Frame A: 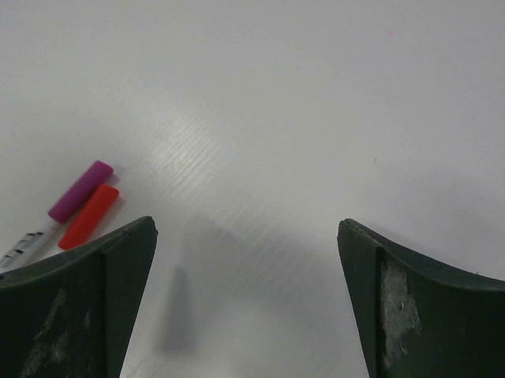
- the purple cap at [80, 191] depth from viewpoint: 18 centimetres
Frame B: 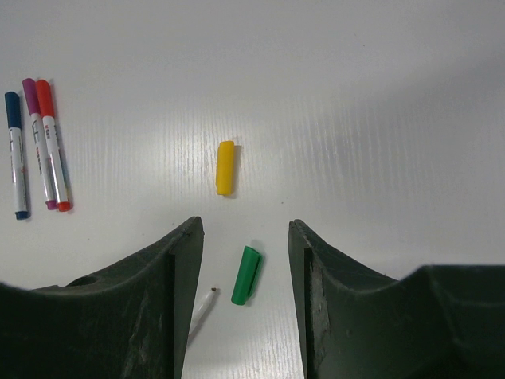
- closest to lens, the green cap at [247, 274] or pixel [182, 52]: the green cap at [247, 274]
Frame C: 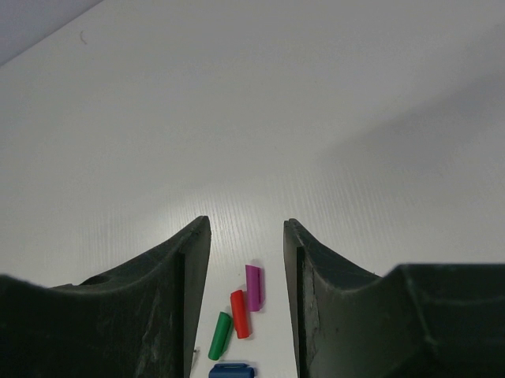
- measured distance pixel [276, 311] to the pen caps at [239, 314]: 3 centimetres
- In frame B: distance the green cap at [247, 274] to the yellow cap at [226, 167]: 8 centimetres
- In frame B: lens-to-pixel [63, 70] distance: 32 centimetres
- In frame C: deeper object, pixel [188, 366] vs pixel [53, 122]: pixel [53, 122]
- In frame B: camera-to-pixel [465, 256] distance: 18 centimetres
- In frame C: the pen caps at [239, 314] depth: 28 centimetres
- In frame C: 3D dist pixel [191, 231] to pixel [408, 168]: 22 centimetres
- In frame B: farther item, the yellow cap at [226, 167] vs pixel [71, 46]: pixel [71, 46]
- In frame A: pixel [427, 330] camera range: 7 centimetres
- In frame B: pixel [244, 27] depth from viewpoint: 25 centimetres
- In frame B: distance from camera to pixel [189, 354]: 24 centimetres
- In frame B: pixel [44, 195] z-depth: 32 centimetres
